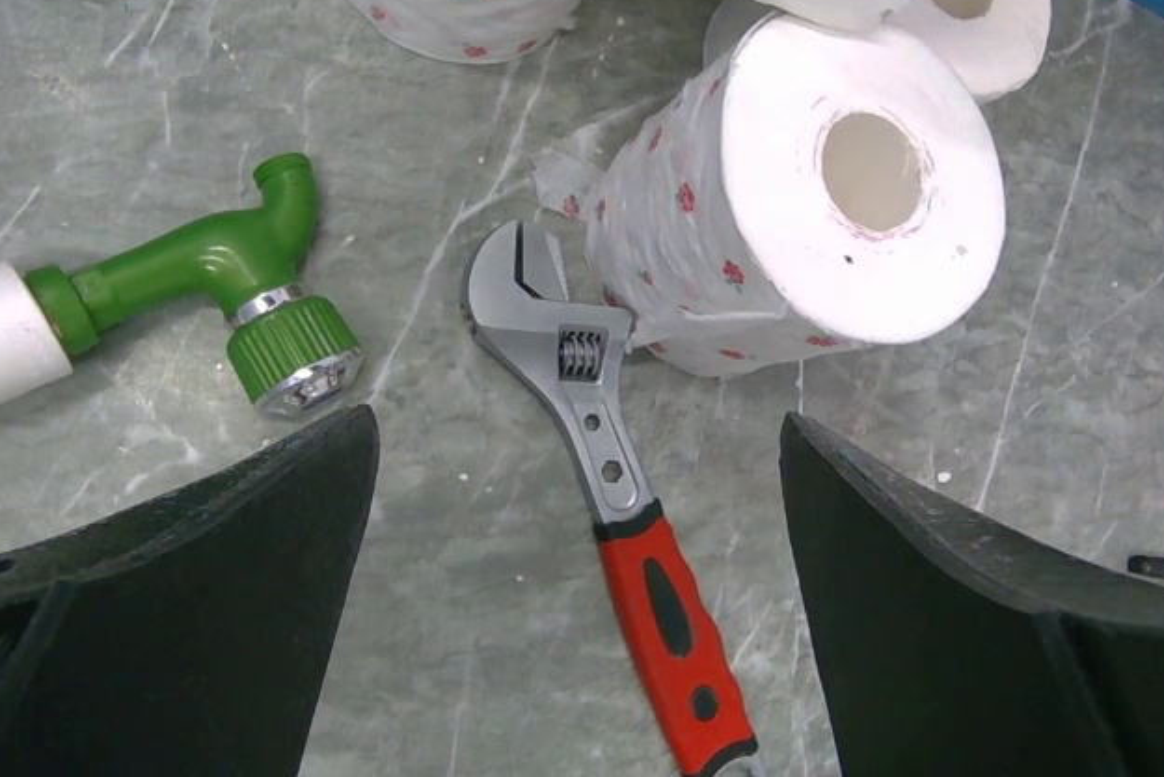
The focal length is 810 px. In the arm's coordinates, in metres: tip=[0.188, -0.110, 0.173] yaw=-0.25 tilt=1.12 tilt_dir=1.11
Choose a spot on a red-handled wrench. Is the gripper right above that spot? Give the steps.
Red-handled wrench: at (559, 340)
Spot straight below the gripper: (412, 454)
Error right in the picture ≈ 0.051 m
Error up in the picture ≈ 0.045 m
Picture right, in the arm's axes = (cos(yaw), sin(yaw)) = (cos(-0.25), sin(-0.25)) = (0.969, -0.247)
Picture up, in the arm's axes = (-sin(yaw), cos(yaw)) = (0.247, 0.969)
Move = error right × picture right + error up × picture up = 0.051 × (0.969, -0.247) + 0.045 × (0.247, 0.969) = (0.061, 0.031) m
New position = tip + move = (0.188, -0.110) + (0.061, 0.031) = (0.249, -0.079) m
Length of the move = √(0.061² + 0.031²) = 0.068 m
Lined up (within 0.02 m)? 0.068 ≥ 0.02, so no
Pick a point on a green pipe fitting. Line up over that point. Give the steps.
Green pipe fitting: at (230, 256)
Spot straight below the gripper: (412, 454)
Error right in the picture ≈ -0.067 m
Error up in the picture ≈ 0.061 m
Picture right, in the arm's axes = (cos(yaw), sin(yaw)) = (cos(-0.25), sin(-0.25)) = (0.969, -0.247)
Picture up, in the arm's axes = (-sin(yaw), cos(yaw)) = (0.247, 0.969)
Move = error right × picture right + error up × picture up = -0.067 × (0.969, -0.247) + 0.061 × (0.247, 0.969) = (-0.050, 0.076) m
New position = tip + move = (0.188, -0.110) + (-0.050, 0.076) = (0.138, -0.034) m
Length of the move = √((-0.050)² + 0.076²) = 0.091 m
Already lined up (within 0.02 m)? 0.091 ≥ 0.02, so no
